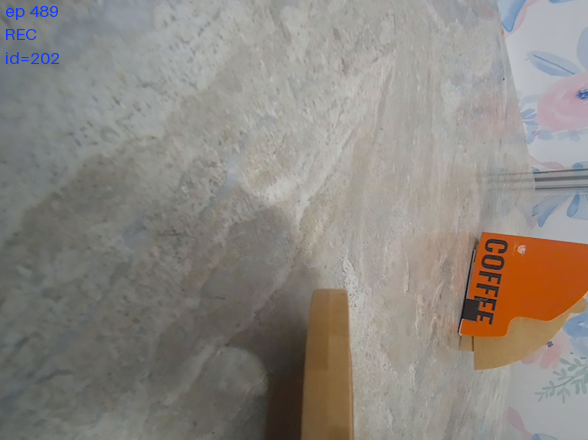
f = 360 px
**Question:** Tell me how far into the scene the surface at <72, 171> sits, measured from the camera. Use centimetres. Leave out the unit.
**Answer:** 9.7

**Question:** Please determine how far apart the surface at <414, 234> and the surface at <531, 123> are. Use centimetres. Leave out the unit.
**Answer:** 54.6

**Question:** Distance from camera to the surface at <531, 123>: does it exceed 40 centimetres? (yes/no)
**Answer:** yes

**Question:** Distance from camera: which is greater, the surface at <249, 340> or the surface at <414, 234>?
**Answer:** surface at <414, 234>

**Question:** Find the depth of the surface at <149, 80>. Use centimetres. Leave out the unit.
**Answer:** 11.2

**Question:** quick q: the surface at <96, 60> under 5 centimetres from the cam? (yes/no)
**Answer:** no

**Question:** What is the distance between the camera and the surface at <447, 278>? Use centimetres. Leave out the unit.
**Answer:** 31.7

